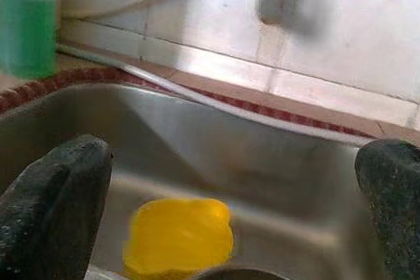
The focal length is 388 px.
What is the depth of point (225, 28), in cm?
51.0
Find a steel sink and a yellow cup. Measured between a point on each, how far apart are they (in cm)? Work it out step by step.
Steel sink: pixel (276, 162), depth ≈ 46.3 cm
Yellow cup: pixel (177, 239), depth ≈ 38.3 cm
Offset across the image ≈ 13.3 cm
Depth offset = 46.3 - 38.3 = 8.0 cm
Distance = √(offset across the image² + depth offset²) = √(13.3² + 8.0²) = 15.5 cm
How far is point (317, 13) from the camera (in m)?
0.48
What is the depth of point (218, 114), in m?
0.46
